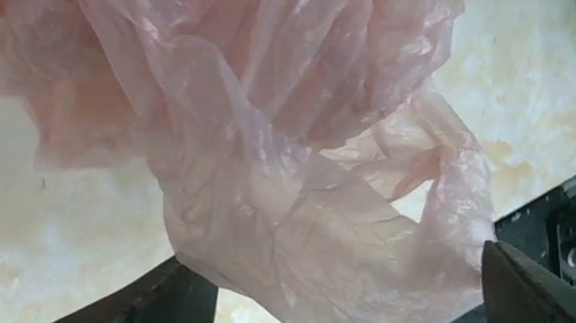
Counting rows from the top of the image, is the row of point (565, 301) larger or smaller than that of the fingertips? Larger
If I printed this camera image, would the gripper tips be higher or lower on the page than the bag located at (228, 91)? Lower
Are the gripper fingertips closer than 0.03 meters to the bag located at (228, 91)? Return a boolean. False
